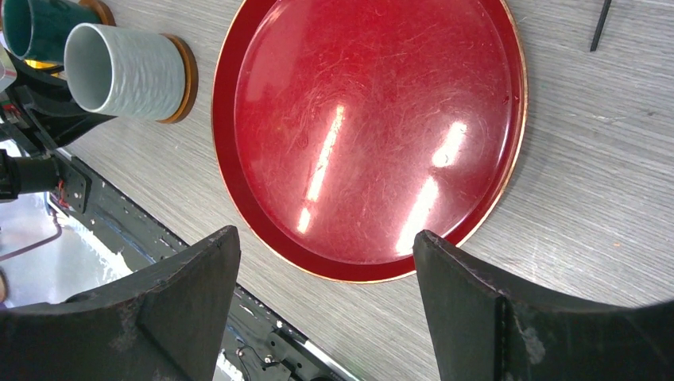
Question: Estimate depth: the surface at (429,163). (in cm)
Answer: 29.0 cm

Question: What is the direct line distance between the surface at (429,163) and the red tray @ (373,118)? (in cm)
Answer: 6.5 cm

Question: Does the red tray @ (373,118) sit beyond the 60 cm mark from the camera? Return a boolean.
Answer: false

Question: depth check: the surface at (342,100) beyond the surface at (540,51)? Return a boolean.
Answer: true

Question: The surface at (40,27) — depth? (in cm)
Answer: 41.5 cm

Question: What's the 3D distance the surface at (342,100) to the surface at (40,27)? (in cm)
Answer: 39.5 cm

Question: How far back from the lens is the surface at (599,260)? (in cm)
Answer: 24.1 cm

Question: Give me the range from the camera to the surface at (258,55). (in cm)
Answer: 36.2 cm

